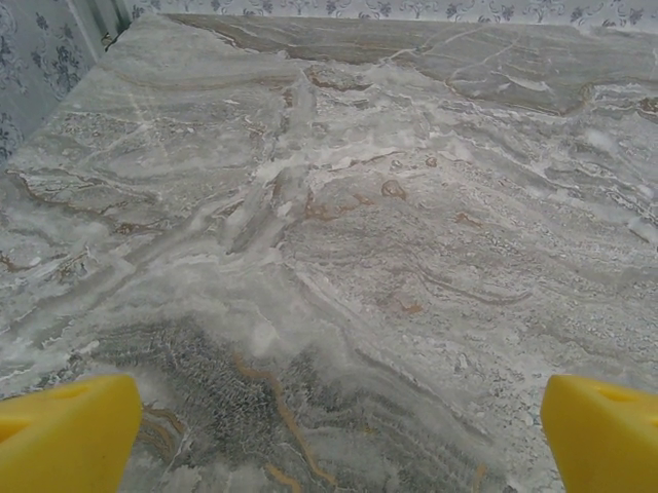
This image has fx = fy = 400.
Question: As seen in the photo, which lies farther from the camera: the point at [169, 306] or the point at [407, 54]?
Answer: The point at [407, 54]

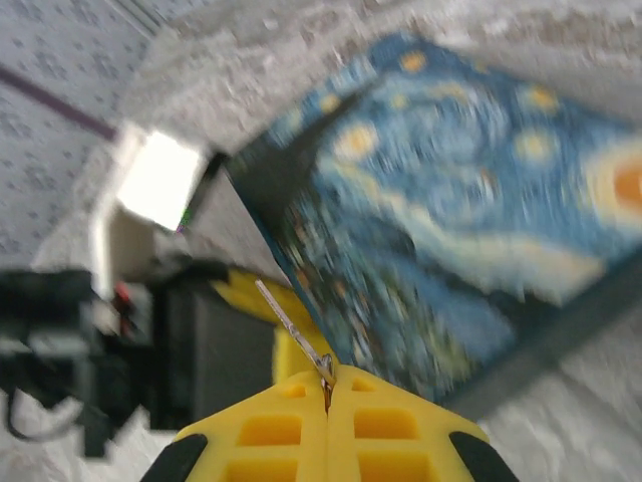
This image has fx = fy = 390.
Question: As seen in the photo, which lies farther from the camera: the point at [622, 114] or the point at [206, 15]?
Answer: The point at [206, 15]

